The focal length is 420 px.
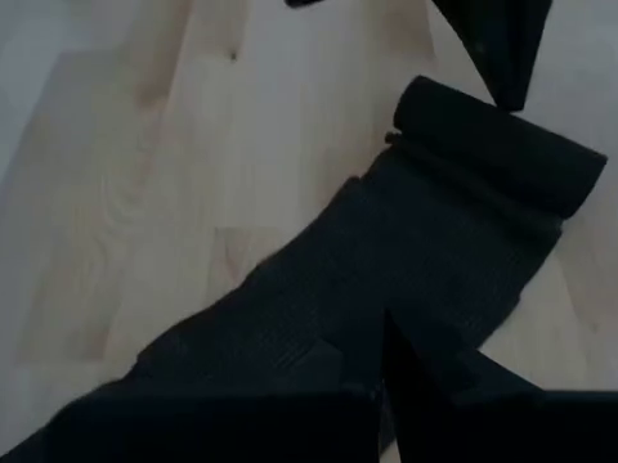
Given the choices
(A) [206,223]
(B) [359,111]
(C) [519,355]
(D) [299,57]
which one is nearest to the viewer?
(C) [519,355]

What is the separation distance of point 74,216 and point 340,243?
145 mm

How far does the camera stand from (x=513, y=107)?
20.5 centimetres

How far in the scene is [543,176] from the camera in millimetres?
195

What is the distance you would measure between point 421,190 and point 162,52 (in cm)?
20.3

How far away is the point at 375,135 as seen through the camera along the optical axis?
0.786 feet

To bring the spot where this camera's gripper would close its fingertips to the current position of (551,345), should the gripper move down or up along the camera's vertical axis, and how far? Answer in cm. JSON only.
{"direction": "down", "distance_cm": 3.1}

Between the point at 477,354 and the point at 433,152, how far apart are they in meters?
0.172

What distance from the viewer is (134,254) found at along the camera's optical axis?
0.218m

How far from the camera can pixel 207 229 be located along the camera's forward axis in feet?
0.724

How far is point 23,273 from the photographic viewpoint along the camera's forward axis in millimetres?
220

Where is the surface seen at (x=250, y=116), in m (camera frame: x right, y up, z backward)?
(-0.035, 0.070, -0.257)

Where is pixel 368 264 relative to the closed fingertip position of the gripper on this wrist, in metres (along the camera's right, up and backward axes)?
(0.010, 0.003, -0.092)

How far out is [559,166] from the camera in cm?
19.3

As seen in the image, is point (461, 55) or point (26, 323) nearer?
point (26, 323)

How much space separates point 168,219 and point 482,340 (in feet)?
0.546

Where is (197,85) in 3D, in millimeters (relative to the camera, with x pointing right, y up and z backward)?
(-71, 94, -274)

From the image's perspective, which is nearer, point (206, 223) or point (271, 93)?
point (206, 223)

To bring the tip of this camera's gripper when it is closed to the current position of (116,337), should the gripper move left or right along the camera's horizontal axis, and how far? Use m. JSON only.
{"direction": "left", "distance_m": 0.107}

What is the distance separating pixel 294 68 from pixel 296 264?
0.140 metres

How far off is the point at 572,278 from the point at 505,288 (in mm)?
33

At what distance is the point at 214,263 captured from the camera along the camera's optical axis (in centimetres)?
21.1

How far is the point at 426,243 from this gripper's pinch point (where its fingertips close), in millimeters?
103

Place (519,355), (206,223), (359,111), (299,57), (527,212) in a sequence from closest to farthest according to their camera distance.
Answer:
(519,355)
(527,212)
(206,223)
(359,111)
(299,57)

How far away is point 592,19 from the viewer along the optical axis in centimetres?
27.0

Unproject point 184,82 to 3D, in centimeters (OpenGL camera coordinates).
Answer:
(-8.0, 9.6, -27.6)

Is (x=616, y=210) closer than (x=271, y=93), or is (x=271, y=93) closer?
(x=616, y=210)
